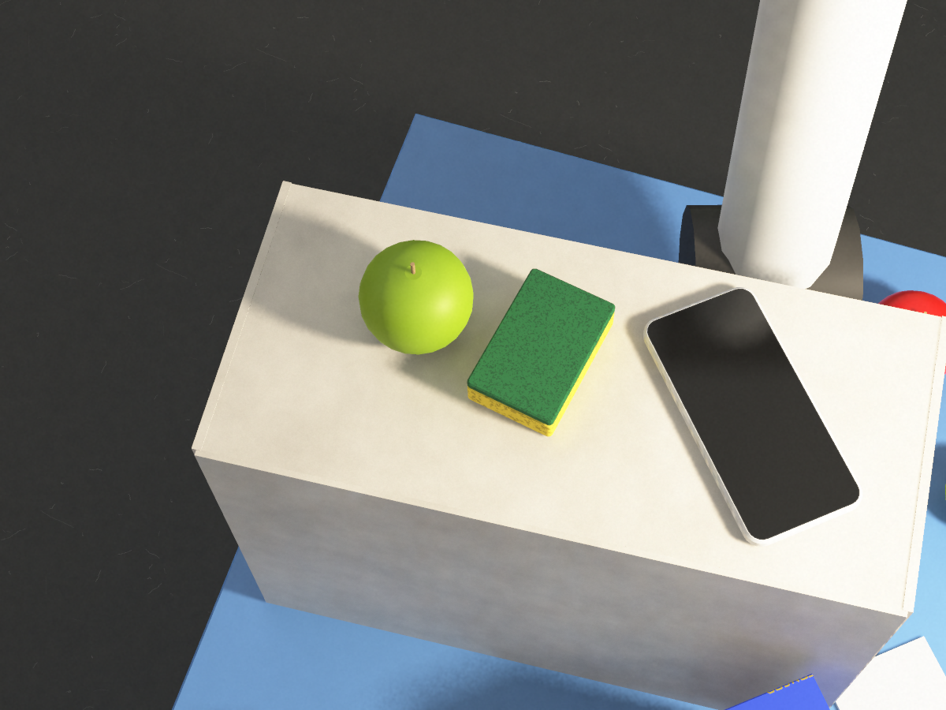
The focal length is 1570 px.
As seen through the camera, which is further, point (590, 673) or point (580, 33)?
point (580, 33)

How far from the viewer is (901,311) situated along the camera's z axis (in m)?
0.971

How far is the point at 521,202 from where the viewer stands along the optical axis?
1.373 m

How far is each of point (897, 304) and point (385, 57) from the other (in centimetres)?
122.8

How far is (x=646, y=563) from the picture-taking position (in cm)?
91.6

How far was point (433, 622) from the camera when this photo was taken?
3.789 feet

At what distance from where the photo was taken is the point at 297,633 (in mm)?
1214

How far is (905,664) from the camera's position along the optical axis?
1192 millimetres

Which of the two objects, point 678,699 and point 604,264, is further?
point 678,699

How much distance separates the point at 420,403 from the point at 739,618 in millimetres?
237

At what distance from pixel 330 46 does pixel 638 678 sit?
1398 mm

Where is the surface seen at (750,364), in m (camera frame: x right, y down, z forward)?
(0.167, 0.005, 0.949)

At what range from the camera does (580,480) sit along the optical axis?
0.928 m

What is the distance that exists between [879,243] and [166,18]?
4.427ft

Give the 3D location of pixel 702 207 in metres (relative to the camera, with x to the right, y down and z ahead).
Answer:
(0.165, -0.106, 1.130)

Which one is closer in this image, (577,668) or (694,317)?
(694,317)

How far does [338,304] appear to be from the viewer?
3.213 ft

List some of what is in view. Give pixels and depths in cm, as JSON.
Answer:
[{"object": "sponge", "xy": [541, 352], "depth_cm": 93.6}]
